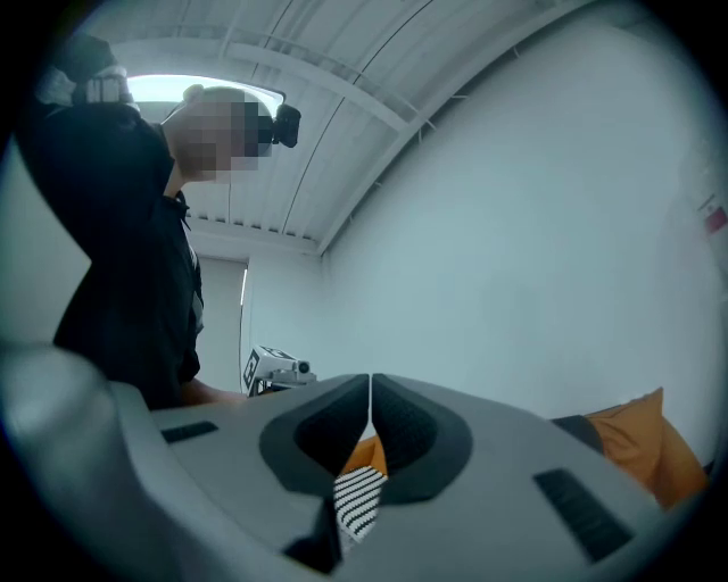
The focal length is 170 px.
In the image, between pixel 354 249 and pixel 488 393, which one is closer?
pixel 488 393

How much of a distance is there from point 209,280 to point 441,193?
8.036ft

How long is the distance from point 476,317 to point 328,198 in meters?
1.775

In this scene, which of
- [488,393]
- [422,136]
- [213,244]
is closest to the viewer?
[488,393]

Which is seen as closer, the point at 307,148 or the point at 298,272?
the point at 307,148

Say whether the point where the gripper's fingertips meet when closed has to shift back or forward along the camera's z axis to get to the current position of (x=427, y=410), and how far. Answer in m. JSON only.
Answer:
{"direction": "back", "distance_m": 0.043}

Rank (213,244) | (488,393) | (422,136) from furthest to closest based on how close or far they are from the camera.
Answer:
(213,244), (422,136), (488,393)

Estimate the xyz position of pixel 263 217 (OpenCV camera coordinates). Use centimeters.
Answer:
(-122.9, -85.9, 179.5)

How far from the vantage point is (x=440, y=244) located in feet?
3.168

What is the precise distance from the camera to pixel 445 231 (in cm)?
94.7

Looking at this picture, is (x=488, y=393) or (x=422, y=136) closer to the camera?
(x=488, y=393)

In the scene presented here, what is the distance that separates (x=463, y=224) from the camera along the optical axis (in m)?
0.851

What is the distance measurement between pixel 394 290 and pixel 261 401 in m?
1.208

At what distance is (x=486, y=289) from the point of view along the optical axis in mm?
731

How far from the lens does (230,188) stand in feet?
4.331

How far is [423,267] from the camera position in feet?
3.474

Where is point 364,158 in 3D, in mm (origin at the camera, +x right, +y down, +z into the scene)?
(-16, -1205, 1362)

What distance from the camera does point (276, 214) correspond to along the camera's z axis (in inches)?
70.85

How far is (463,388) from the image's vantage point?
2.411 feet

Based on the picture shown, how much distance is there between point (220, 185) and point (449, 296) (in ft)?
7.322

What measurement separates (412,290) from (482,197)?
69.5 cm

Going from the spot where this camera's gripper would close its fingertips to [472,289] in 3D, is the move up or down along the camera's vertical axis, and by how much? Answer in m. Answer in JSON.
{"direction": "up", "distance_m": 0.054}

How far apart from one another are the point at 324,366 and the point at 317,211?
1816mm

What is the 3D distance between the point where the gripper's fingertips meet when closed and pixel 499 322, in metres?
0.827

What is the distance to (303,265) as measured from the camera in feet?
7.284

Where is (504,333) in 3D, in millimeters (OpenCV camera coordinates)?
(613, 196, 633)

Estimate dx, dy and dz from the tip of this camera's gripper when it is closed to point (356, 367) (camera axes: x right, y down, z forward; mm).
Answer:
(-81, 658, 1377)
